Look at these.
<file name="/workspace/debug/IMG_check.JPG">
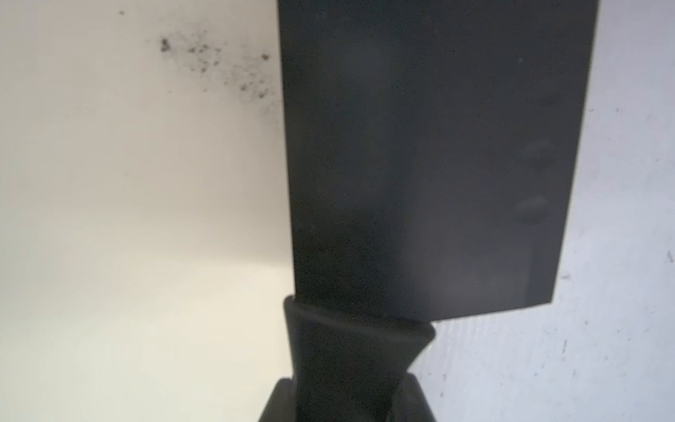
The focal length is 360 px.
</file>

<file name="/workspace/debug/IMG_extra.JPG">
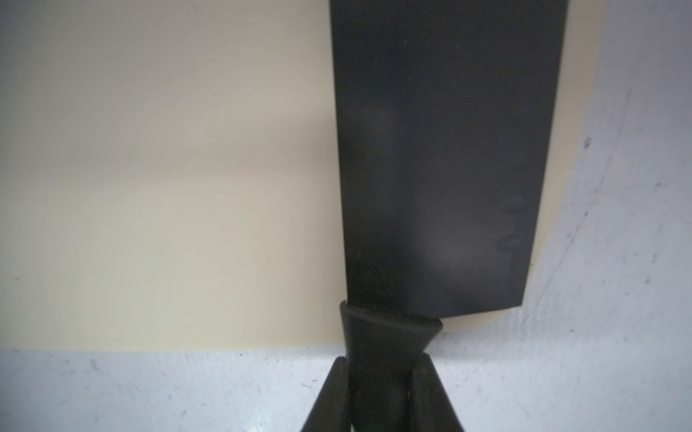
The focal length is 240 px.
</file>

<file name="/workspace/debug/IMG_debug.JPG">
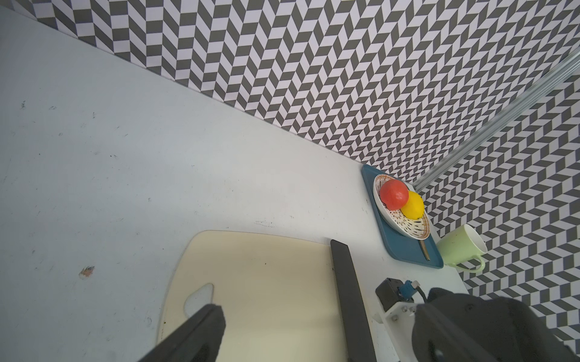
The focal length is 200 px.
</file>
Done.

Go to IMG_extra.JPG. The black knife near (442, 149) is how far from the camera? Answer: 3.1 inches
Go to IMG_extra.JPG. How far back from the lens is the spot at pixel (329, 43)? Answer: 2.9 inches
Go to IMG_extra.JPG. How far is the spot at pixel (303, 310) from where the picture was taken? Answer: 3.9 inches
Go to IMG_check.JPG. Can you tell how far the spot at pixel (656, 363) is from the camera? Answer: 7.4 inches
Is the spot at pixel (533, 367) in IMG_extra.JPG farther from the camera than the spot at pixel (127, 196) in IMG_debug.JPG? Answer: no
